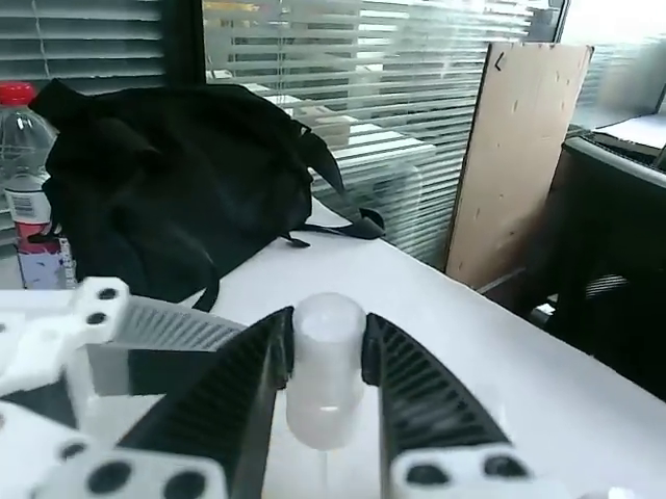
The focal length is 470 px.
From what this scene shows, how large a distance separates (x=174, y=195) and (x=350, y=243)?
0.889ft

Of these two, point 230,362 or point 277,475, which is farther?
point 277,475

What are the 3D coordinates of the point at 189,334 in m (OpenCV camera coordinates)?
(-0.046, 0.030, 0.159)

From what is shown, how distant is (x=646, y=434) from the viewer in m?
0.42

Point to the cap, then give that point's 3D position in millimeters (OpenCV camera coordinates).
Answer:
[326, 364], at (0, 34, 135)

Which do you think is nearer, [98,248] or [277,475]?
[277,475]

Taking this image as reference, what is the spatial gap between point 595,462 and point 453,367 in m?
0.14

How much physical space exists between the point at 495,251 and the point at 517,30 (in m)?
0.57

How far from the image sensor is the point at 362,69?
3.228 ft

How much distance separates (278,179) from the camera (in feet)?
2.21

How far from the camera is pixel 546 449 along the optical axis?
40.1 centimetres

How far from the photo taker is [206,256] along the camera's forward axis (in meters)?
0.56

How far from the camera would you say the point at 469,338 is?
1.716ft

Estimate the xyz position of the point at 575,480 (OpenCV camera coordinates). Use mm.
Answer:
(198, 188, 376)

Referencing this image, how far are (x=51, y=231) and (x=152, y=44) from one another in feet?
1.25

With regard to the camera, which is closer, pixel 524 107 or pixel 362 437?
pixel 362 437

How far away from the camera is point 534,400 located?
44.9 cm

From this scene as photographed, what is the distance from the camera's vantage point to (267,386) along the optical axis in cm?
10.7
